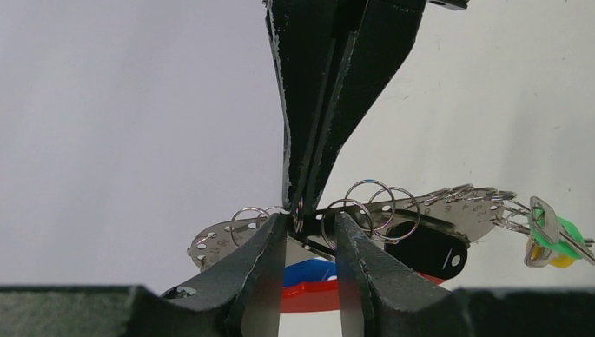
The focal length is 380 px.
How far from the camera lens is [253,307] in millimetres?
74

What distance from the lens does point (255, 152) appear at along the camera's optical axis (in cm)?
75.5

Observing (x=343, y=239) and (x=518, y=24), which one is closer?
(x=343, y=239)

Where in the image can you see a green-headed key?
[557,232]

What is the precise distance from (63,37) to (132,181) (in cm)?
27.2

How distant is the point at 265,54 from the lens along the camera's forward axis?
772 millimetres

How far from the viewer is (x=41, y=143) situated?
0.655 metres

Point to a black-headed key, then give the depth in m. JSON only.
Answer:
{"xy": [434, 251], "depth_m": 0.176}

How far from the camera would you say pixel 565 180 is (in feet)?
1.097

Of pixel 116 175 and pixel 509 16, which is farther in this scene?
pixel 116 175

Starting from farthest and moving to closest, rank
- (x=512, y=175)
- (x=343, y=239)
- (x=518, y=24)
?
1. (x=518, y=24)
2. (x=512, y=175)
3. (x=343, y=239)

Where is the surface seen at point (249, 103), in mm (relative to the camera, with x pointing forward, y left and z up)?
(761, 95, 129)

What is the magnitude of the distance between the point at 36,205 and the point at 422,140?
2.089ft

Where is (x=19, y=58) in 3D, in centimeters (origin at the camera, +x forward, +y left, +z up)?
(65.0, 46.5, 18.4)

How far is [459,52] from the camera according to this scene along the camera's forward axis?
0.525 meters

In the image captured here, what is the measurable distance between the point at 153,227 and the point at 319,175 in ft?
2.061

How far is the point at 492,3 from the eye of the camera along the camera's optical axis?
0.497 meters

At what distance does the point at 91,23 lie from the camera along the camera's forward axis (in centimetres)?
68.4

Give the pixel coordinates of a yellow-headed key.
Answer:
(562,261)

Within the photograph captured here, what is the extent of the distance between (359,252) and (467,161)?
0.394 m
